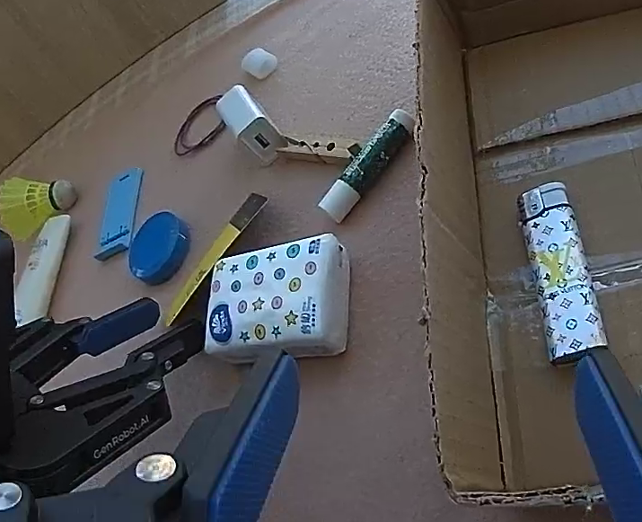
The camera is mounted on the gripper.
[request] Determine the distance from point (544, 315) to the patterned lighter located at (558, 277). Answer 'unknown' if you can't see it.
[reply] Approximately 1.7 cm.
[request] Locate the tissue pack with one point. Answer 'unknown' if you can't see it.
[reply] (280, 295)
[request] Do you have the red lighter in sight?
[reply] No.
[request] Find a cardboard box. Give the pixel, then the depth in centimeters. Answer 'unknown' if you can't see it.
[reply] (446, 176), 22.6 cm
